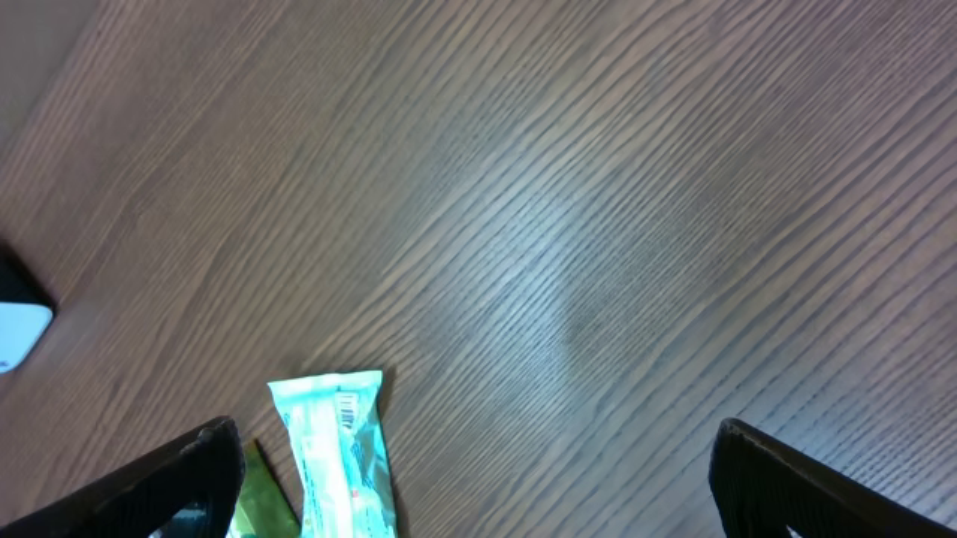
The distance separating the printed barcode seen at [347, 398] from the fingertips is 257 mm.
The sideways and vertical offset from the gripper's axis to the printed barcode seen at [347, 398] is 88 mm to the left and 148 mm down.
